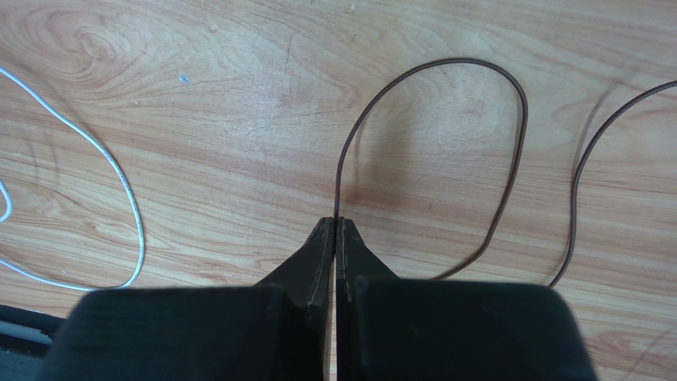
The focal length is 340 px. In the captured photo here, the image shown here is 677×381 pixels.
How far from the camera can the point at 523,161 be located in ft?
0.461

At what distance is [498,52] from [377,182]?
0.226 feet

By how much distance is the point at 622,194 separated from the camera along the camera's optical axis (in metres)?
0.141

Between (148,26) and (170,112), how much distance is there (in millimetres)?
35

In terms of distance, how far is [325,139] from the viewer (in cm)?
14.7

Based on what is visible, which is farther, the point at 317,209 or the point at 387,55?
the point at 317,209

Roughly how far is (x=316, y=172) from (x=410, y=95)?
0.051m

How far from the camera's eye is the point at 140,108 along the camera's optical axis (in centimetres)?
15.1

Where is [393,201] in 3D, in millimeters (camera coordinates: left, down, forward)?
(-27, 5, 154)

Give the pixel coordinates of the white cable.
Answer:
(127,190)

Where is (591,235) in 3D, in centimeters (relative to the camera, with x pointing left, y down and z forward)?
(-11.4, 2.1, 14.9)

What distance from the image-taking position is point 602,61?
12.3 cm

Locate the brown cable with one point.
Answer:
(524, 111)

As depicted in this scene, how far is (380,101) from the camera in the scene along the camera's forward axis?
0.138 metres

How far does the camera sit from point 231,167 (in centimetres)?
15.7

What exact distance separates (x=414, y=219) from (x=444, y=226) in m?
0.014

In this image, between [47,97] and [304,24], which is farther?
[47,97]

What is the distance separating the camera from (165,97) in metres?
0.148

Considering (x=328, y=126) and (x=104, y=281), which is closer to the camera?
(x=328, y=126)
